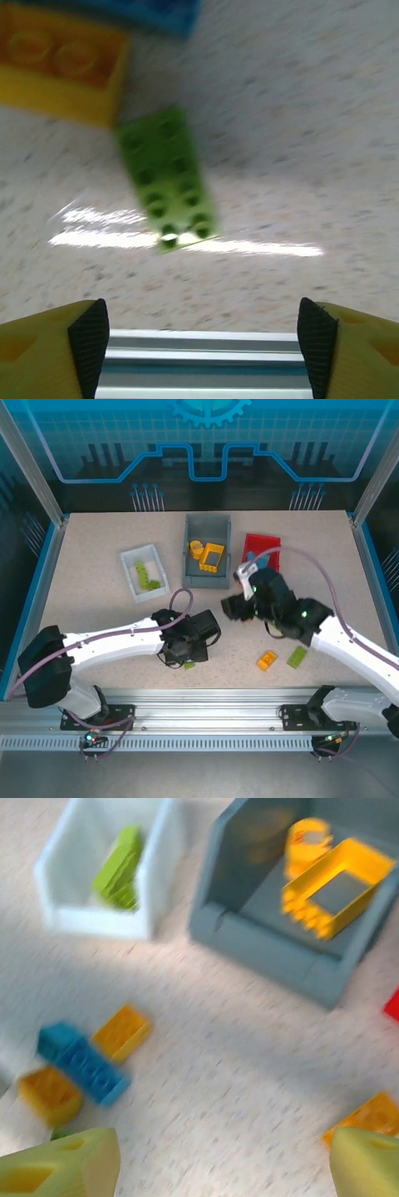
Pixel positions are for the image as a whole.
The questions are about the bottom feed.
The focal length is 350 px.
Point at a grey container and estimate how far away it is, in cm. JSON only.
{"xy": [272, 950], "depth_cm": 29.7}
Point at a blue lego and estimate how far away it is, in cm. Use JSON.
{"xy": [83, 1060], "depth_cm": 31.9}
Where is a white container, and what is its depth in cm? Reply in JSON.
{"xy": [95, 918], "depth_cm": 35.5}
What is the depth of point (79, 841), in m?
0.39
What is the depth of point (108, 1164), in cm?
8.5
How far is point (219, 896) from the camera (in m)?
0.33
